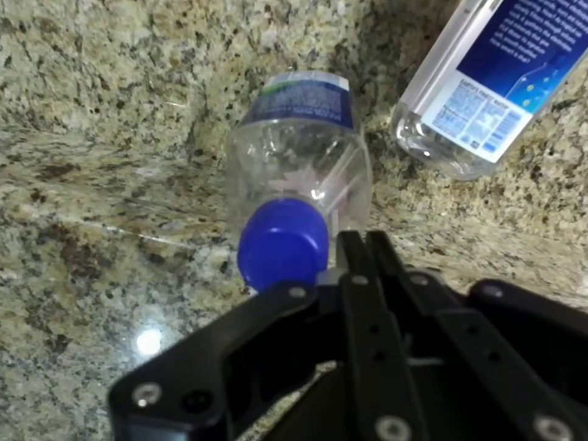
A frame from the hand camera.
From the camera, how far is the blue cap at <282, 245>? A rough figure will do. The depth is 5 inches.
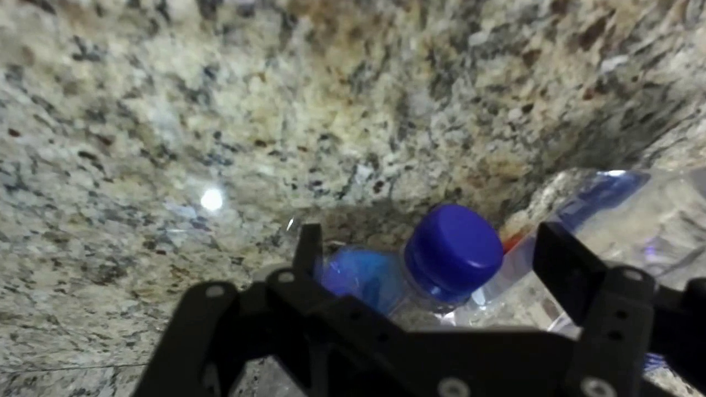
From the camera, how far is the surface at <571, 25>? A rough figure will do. The depth is 5 inches.
